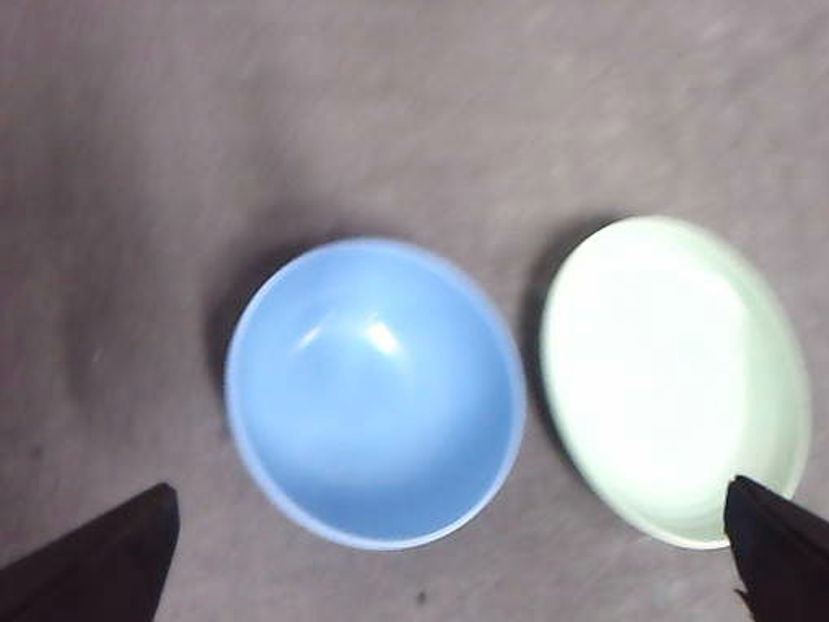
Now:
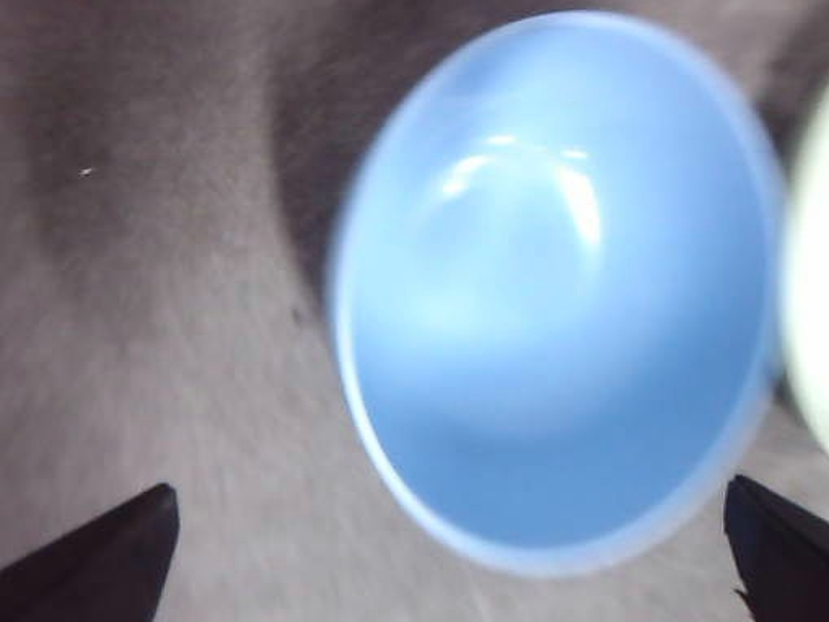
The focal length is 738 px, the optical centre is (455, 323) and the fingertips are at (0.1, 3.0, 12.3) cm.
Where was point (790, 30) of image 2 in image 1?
[537, 253]
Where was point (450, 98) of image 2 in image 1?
[293, 289]
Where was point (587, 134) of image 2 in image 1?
[386, 311]
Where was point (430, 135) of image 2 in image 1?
[288, 313]
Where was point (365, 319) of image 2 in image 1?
[259, 425]
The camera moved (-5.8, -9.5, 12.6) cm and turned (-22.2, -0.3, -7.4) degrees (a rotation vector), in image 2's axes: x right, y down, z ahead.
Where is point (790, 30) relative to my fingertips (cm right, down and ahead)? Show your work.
In image 1: (537, 253)
Lens distortion: small
Without the rotation = (537, 253) rotated by (22.2, 0.3, 7.4) degrees = (581, -49)
Shift in x = 581 - 790 = -209 px
Pixels from centre = 581 - 455 = 126 px
Depth = (focal length · move right - pixels from centre · move ahead) / shift = (738 · (-5.8) - 126 · 12.6) / (-209) = (-4280.4 - 1587.6) / (-209) = -5868 / (-209) = 28.1 cm
Right of the camera = (x - centre x) · depth / focal length = (790 - 455) · 28.1 / 738 = 12.8 cm
Down from the camera = (y - centre y) · depth / focal length = (30 - 323) · 28.1 / 738 = -11.2 cm
From the fingertips = (right, down, depth) - fingertips = (12.8, -11.2, 28.1) - (0.1, 3.0, 12.3) = (12.7, -14.2, 15.8) cm
Between the fingers? no
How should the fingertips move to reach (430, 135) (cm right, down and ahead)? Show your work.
In image 1: (288, 313)
Lens distortion: small
Without the rotation = (288, 313) rotated by (22.2, 0.3, 7.4) degrees = (300, -13)
Shift in y = -13 - 135 = -148 px
Pixels from centre = -13 - 323 = -336 px
Depth = (focal length · move down - pixels from centre · move ahead) / shift = (738 · (-9.5) - (-336) · 12.6) / (-148) = (-7011 - (-4233.6)) / (-148) = -2777.4 / (-148) = 18.8 cm
Right of the camera = (x - centre x) · depth / focal length = (430 - 455) · 18.8 / 738 = -0.6 cm
Down from the camera = (y - centre y) · depth / focal length = (135 - 323) · 18.8 / 738 = -4.8 cm
From the fingertips = (right, down, depth) - fingertips = (-0.6, -4.8, 18.8) - (0.1, 3.0, 12.3) = (-0.7, -7.8, 6.5) cm
Between the fingers? no
